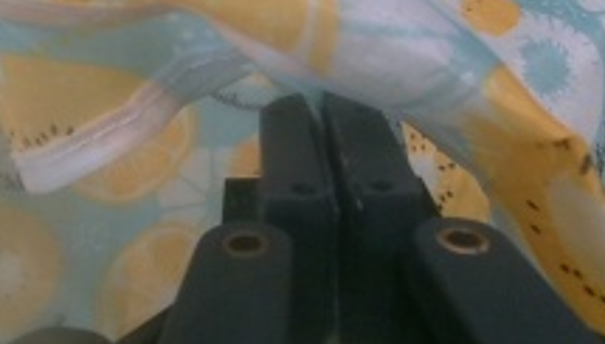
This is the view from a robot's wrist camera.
Query: How far off is the spot at (544,229) from whoever took this picture (mm)?
Result: 104
Query: Estimate the distance from the camera to the spot at (322,311). Use mm.
Result: 84
Query: Could you estimate how far the spot at (400,201) is from the camera (mm)?
Result: 81
Query: does the camera sit more than 200 mm from the spot at (386,38)
Result: no
